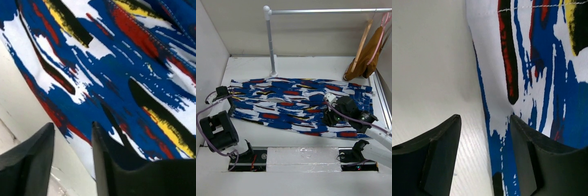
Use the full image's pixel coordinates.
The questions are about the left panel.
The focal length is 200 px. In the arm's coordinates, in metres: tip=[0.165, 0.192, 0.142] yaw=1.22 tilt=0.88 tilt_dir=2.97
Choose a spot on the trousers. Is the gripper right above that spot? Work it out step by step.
Trousers: at (118, 55)
Going straight down, the gripper lands at: (94, 114)
Offset right in the picture ≈ 0.032 m
Offset up in the picture ≈ 0.073 m
Picture right, in the arm's axes = (cos(yaw), sin(yaw)) = (cos(1.22), sin(1.22)) = (0.344, 0.939)
Picture up, in the arm's axes = (-sin(yaw), cos(yaw)) = (-0.939, 0.344)
Move = offset right × picture right + offset up × picture up = 0.032 × (0.344, 0.939) + 0.073 × (-0.939, 0.344) = (-0.058, 0.055) m
New position = tip + move = (0.165, 0.192) + (-0.058, 0.055) = (0.107, 0.247) m
Length of the move = √((-0.058)² + 0.055²) = 0.080 m
Lined up (within 0.02 m)? 0.080 ≥ 0.02, so no
